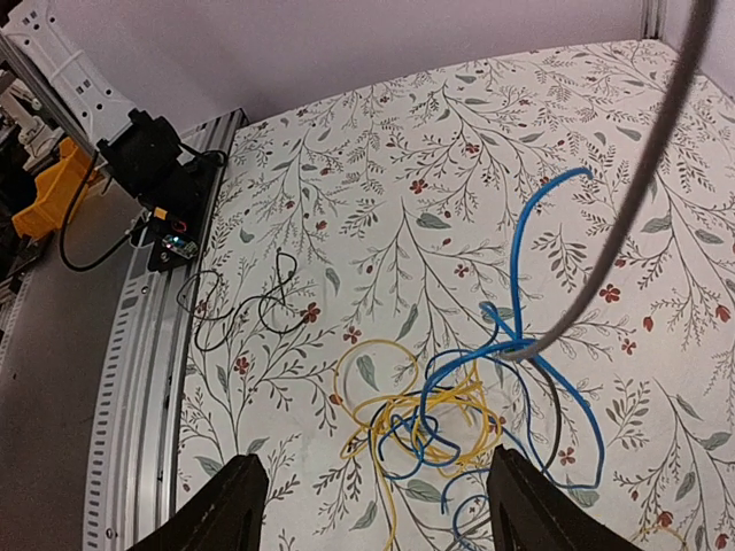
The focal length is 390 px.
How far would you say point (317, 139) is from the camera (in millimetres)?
476

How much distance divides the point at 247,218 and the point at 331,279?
0.489 ft

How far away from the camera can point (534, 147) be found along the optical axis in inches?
14.53

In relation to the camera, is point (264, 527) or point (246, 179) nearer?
point (264, 527)

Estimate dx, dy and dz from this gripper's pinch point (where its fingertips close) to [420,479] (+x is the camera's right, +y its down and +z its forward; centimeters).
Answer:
(3.3, 8.6, 14.4)

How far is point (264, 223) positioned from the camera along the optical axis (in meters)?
0.416

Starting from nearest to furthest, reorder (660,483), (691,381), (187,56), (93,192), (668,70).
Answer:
(660,483), (691,381), (668,70), (187,56), (93,192)

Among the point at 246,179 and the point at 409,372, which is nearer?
the point at 409,372

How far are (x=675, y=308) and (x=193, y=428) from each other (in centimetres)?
41.3

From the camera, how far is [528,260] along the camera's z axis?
11.94 inches

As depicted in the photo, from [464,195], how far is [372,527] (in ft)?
0.958

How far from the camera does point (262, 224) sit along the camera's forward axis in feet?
1.367

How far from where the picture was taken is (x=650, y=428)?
0.672 feet

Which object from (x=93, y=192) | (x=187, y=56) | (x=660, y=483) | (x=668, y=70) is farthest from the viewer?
(x=93, y=192)

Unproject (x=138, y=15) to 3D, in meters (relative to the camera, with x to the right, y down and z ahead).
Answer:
(-0.351, -0.393, 0.435)

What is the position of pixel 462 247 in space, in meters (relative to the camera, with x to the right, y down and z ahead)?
(0.080, -0.022, 0.328)

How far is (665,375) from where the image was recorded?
21.9cm

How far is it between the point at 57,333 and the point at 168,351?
0.253 meters

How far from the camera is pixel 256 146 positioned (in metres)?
0.512

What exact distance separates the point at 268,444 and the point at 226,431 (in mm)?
43

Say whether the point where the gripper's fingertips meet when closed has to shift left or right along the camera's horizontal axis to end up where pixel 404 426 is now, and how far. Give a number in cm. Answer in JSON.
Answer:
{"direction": "right", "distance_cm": 2.4}

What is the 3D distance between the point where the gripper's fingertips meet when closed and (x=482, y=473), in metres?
0.173

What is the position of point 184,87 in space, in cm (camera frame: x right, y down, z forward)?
(-30.8, -31.0, 55.5)

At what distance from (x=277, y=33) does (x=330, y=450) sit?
1.811 ft

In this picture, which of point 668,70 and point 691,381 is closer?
point 691,381

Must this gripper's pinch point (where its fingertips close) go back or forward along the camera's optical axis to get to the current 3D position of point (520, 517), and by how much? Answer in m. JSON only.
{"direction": "back", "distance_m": 0.020}

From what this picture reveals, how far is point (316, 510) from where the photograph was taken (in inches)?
9.53
